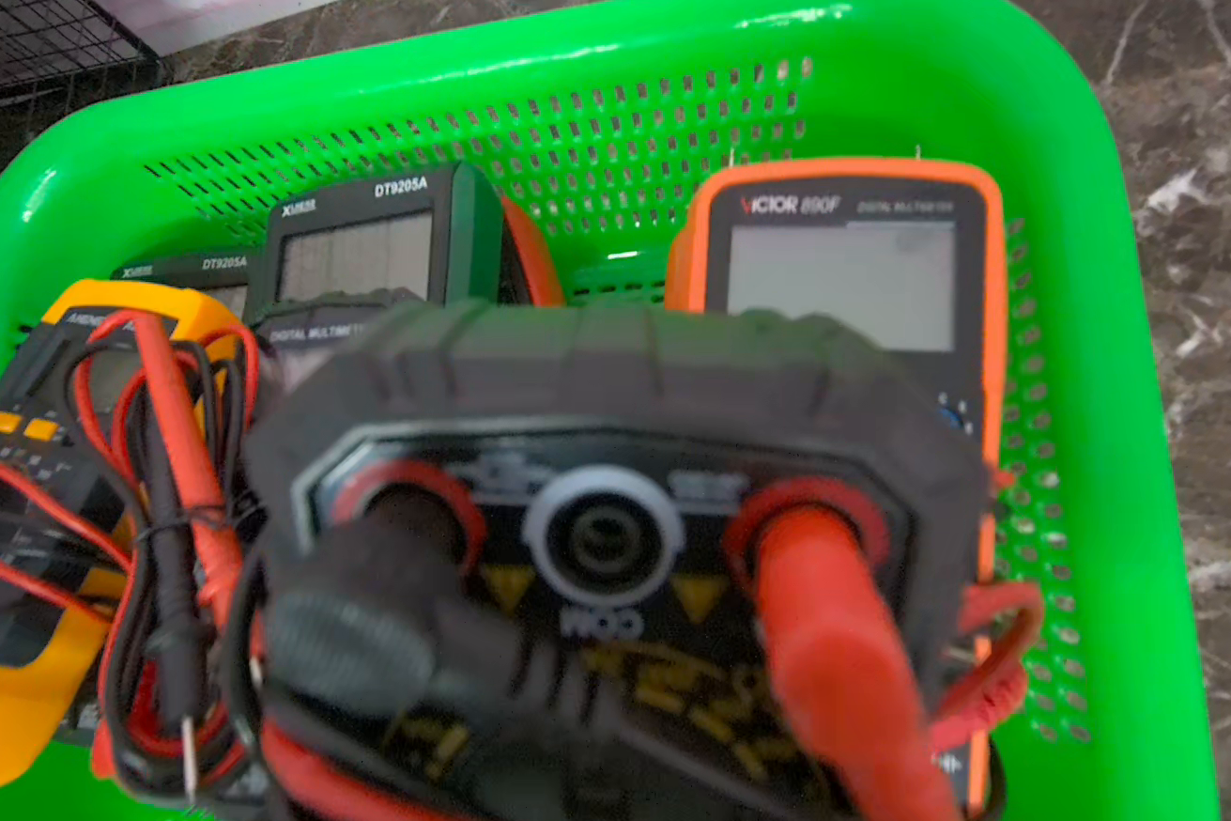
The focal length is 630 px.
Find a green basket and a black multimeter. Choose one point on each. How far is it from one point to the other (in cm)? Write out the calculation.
Green basket: pixel (601, 102), depth ≈ 20.7 cm
Black multimeter: pixel (420, 231), depth ≈ 19.5 cm
Difference in the image plane ≈ 7.0 cm
Depth difference = 20.7 − 19.5 = 1.2 cm
Straight-line distance = √(difference in the image plane² + depth difference²) = √(7.0² + 1.2²) = 7.1 cm
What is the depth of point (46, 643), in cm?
16.7
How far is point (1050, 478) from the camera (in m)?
0.16
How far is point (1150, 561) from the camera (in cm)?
14.2
